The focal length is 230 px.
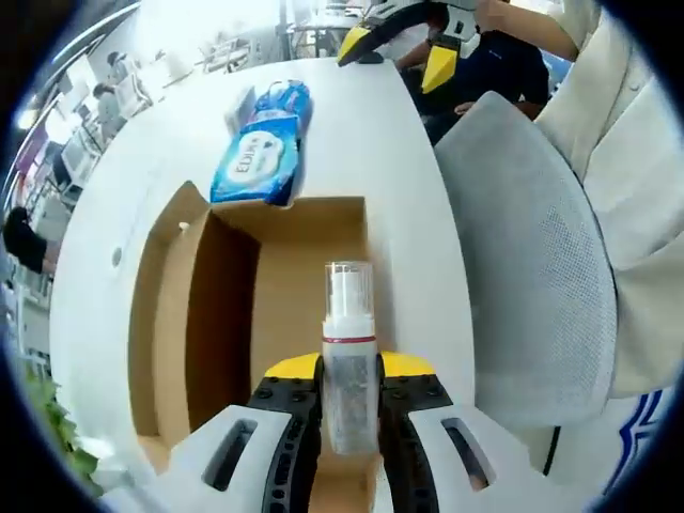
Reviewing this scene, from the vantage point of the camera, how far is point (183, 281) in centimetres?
17.2

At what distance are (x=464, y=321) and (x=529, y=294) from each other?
0.305 feet

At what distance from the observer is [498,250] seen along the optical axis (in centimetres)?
26.2

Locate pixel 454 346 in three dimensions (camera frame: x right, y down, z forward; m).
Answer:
(0.121, 0.107, 0.226)

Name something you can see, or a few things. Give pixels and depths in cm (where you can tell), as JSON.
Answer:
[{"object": "small clear spray bottle", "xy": [348, 353]}, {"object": "grey chair", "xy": [534, 267], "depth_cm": 20.9}, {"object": "white round table", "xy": [363, 139], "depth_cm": 34.7}, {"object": "open brown shoe box", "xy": [310, 246], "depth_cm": 26.6}]

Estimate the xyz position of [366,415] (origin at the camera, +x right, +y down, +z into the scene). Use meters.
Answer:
(0.008, 0.083, 0.095)

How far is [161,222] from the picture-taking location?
0.213 meters

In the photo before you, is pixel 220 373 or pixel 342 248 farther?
pixel 342 248

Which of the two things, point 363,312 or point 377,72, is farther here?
point 377,72

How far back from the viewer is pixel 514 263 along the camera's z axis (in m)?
0.238

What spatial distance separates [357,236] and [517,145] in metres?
0.250

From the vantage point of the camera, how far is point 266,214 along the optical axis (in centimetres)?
20.3

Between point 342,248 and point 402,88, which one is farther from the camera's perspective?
point 402,88

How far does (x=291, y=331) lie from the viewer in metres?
0.230

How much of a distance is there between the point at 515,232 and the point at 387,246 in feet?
0.576

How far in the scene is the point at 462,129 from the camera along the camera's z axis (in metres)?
0.290

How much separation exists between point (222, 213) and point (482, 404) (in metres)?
0.361

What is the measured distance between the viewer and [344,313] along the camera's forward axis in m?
0.113
